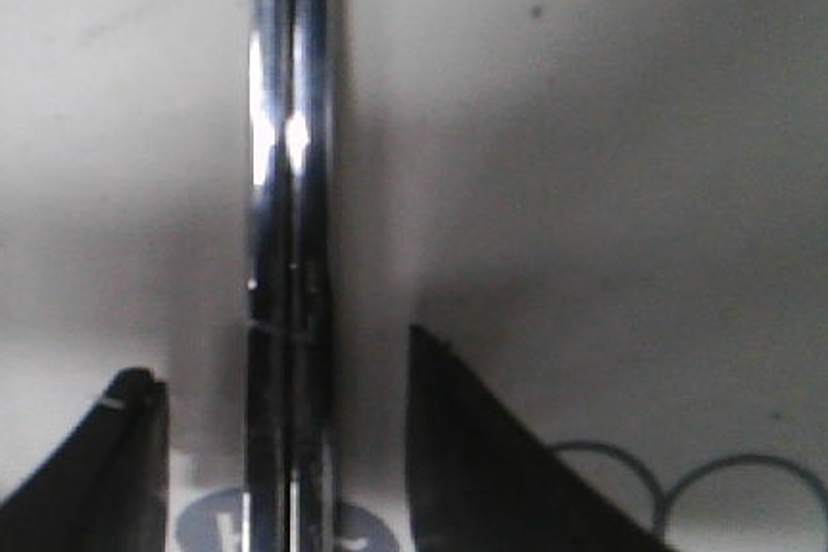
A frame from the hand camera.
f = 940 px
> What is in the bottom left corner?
It is a dark gripper finger.
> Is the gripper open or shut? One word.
Open
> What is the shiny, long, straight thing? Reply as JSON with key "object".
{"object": "pair of slim metallic rods"}
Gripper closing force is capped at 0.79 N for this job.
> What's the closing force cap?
0.79 N
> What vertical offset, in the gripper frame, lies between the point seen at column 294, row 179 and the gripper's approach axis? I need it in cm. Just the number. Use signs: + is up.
+2.8
